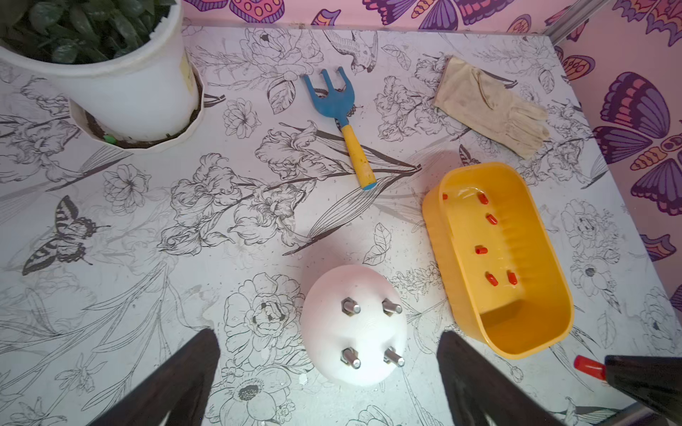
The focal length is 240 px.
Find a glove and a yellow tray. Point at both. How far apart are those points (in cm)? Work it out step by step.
Glove: pixel (472, 96), depth ~ 48.4 cm
Yellow tray: pixel (519, 317), depth ~ 37.6 cm
Difference in the image plane ~ 37.4 cm
Depth difference = 48.4 - 37.6 = 10.8 cm
Total distance = sqrt(difference in the image plane**2 + depth difference**2) = sqrt(37.4**2 + 10.8**2) = 38.9 cm
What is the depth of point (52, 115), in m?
0.319
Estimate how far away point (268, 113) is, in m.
0.384
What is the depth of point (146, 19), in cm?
22.1
